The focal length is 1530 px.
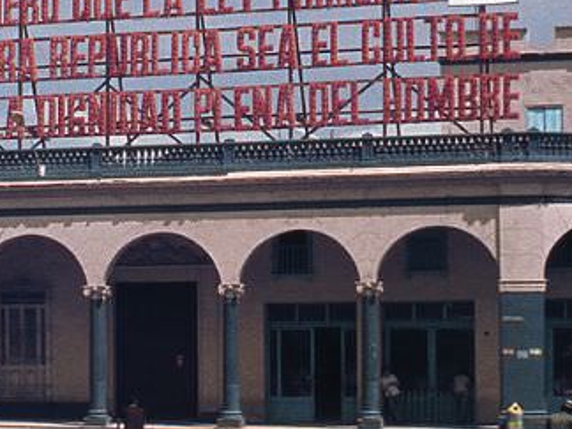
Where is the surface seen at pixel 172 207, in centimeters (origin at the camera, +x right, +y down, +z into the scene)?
(-320, -20, 4303)

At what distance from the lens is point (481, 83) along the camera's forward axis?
43.4 meters

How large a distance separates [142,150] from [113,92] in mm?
2424

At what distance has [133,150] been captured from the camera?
143 feet

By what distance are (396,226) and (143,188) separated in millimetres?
7158

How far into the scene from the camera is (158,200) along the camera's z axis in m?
43.1

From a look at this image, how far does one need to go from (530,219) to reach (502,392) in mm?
4585

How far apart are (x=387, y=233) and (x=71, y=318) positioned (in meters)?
10.3

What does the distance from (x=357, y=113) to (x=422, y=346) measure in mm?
6791

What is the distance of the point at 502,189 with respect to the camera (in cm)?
4117

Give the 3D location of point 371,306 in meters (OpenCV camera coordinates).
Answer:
(2.29, 2.47, 41.85)

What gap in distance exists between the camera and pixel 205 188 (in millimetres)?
42585

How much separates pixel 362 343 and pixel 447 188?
4.98 metres

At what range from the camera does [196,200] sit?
4282 cm

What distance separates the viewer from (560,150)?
137ft

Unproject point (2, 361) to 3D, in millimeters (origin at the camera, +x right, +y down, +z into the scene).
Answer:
(-8556, 4450, 45909)

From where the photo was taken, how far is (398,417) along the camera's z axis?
43.0m

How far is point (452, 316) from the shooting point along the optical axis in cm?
4326
